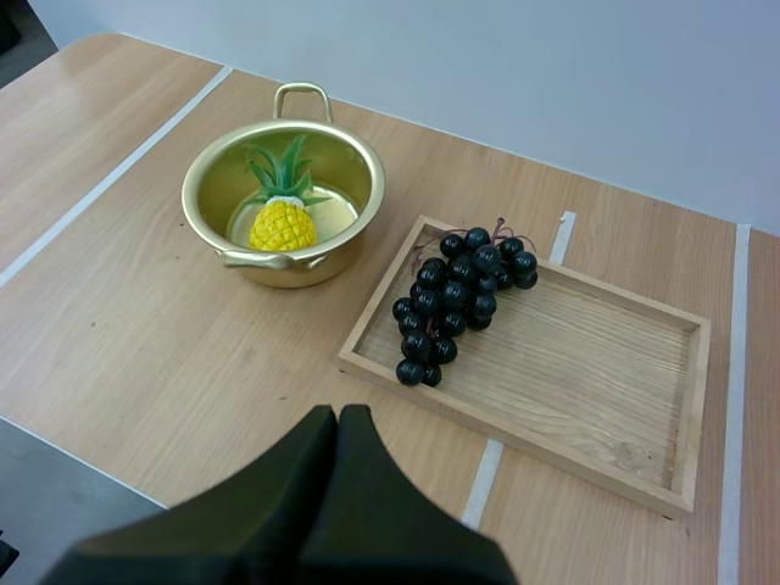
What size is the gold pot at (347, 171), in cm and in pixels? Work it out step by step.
Physical size ≈ 16.1 cm
Edge pixels: (234, 131), (346, 264)
Size in pixels = sqrt((346 - 234)^2 + (264 - 131)^2) = 174 px
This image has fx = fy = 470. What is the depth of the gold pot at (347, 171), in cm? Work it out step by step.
Depth = focal length * physical size / size in pixels = 470 * 16.1 / 174 = 43.5 cm
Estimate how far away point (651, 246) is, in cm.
45.4
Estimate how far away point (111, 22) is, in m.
0.63
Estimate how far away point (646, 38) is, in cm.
38.1
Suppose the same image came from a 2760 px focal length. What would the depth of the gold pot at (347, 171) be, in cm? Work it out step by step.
Depth = focal length * physical size / size in pixels = 2760 * 16.1 / 174 = 255.4 cm
